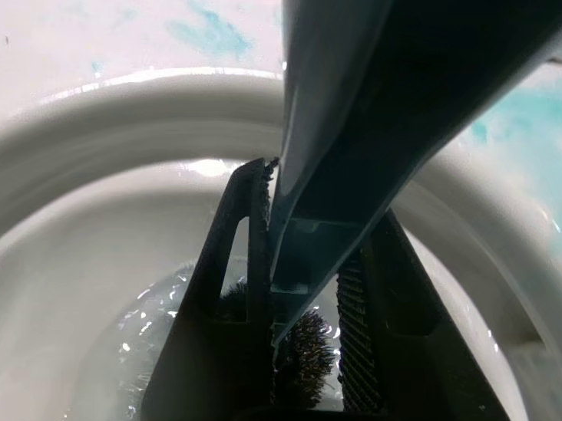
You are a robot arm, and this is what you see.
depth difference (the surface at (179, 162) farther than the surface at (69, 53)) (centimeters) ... 5.9
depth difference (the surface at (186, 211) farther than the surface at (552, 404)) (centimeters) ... 5.1
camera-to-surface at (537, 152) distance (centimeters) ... 18.9
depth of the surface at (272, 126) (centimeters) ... 20.9
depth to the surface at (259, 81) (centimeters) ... 18.6
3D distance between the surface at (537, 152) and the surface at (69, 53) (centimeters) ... 17.6
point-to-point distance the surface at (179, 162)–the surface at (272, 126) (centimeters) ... 5.4
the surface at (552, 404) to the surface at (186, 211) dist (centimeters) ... 18.2
